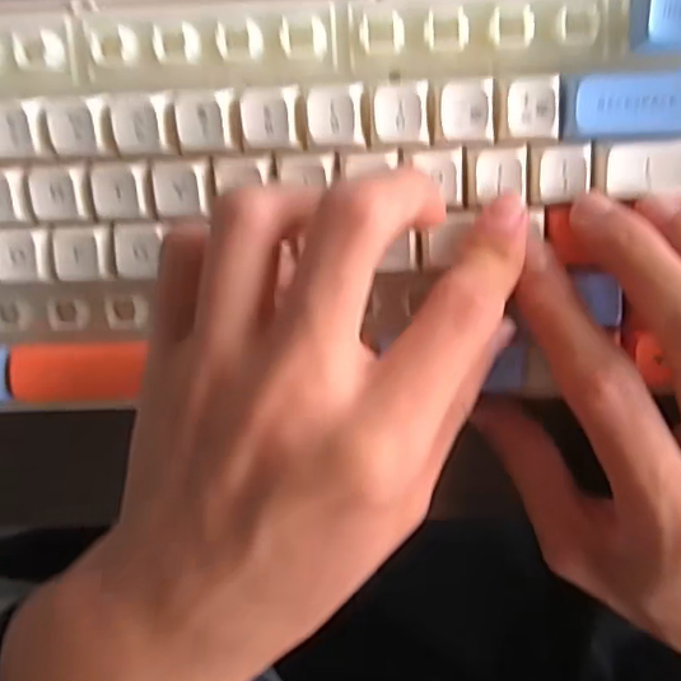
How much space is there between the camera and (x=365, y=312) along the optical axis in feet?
0.566

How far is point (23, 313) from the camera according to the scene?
0.239m

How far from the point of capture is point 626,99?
0.193 metres

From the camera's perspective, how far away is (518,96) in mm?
196

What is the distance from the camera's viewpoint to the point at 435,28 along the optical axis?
0.665 feet

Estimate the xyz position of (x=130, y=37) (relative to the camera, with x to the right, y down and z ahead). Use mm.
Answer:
(-61, -91, 213)

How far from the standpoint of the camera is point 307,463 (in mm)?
165

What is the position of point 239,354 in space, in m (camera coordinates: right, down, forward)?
(-0.023, 0.002, 0.172)

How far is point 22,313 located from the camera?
23.9 cm

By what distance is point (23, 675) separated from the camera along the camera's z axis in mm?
217

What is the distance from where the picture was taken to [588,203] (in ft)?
0.644

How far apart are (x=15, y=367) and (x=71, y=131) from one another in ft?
0.254

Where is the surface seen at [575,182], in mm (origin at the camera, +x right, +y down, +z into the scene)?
(69, -47, 203)

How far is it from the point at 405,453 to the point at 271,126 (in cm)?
10.2
